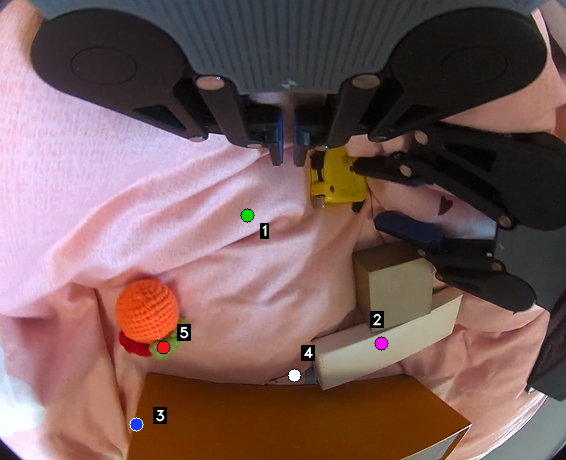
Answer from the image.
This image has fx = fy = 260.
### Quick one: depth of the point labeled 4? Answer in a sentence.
The point labeled 4 is at a depth of 8.5 inches.

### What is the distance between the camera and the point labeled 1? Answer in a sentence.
The camera sees the point labeled 1 at a depth of 6.5 inches.

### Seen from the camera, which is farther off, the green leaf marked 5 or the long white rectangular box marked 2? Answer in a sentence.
Of the green leaf marked 5 and the long white rectangular box marked 2, the one sitting further away is the long white rectangular box.

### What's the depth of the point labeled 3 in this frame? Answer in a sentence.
The distance between the lens and the point labeled 3 is 4.7 inches.

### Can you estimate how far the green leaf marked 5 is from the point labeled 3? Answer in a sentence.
The point labeled 3 and the green leaf marked 5 are 2.8 inches apart.

